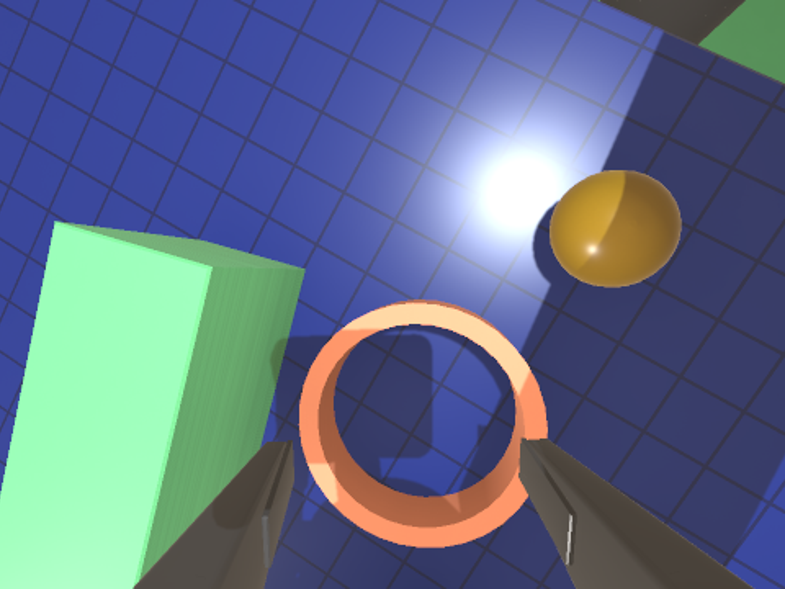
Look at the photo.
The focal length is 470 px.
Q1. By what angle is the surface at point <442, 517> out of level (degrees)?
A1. 89°

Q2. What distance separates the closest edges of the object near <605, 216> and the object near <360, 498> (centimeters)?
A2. 3.2 centimetres

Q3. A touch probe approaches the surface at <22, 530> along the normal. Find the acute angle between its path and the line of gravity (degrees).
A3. 0°

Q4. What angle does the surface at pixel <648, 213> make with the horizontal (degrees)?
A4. 16°

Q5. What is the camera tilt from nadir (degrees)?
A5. 8°

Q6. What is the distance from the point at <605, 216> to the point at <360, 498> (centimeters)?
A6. 13.3 centimetres

